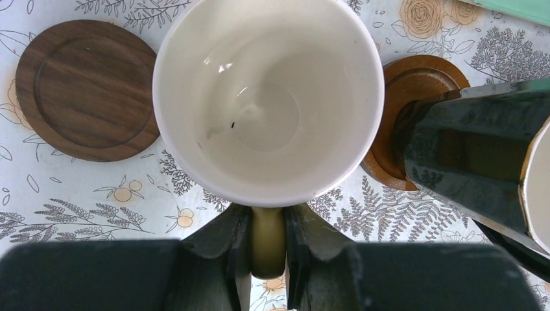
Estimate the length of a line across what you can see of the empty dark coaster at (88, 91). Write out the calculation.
True size ≈ 8.9 cm
Opposite edges: (83, 19), (88, 160)
Size in the image = √((88 - 83)² + (160 - 19)²) = 141 px
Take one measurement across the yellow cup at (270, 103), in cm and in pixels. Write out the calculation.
True size ≈ 7.8 cm
Opposite edges: (154, 103), (382, 103)
Size in the image = 382 - 154 = 228 px
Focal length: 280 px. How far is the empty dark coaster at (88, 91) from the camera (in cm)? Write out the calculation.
Distance = focal length · true size / size in the image = 280 · 8.9 / 141 = 17.7 cm
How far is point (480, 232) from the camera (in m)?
0.272
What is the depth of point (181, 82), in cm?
10.4
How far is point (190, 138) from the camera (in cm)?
10.6
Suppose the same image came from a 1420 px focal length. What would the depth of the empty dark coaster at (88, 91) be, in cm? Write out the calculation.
Distance = focal length · true size / size in the image = 1420 · 8.9 / 141 = 89.6 cm
